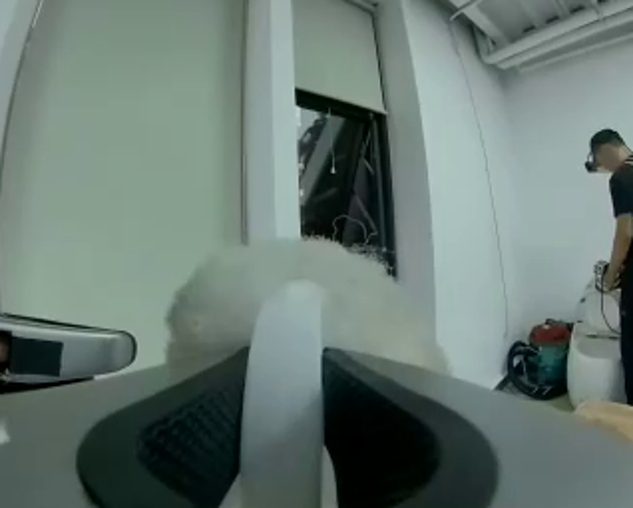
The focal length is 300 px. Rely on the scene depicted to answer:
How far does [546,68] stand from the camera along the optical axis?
1.954m

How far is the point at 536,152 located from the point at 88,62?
9.988 feet

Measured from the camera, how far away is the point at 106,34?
0.729m

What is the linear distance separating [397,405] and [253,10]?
142.6 centimetres

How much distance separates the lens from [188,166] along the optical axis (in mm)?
946

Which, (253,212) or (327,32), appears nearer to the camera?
(253,212)

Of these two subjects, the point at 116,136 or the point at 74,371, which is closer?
the point at 74,371

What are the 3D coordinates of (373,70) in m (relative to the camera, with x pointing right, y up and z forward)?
(0.340, 1.039, 1.514)

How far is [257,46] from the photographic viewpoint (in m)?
0.978

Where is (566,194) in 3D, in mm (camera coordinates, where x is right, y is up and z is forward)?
(2035, 416, 2031)

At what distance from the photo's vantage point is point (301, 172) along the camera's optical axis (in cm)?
144.7

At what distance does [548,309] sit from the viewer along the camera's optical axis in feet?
7.252

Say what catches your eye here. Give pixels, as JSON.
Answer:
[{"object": "handle", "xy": [275, 457]}]

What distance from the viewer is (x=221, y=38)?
987 millimetres

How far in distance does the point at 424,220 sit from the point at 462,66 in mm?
1286

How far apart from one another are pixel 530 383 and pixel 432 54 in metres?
2.414

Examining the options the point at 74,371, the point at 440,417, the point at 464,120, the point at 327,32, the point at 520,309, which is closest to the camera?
the point at 440,417

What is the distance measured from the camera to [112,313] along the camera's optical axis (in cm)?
81.7
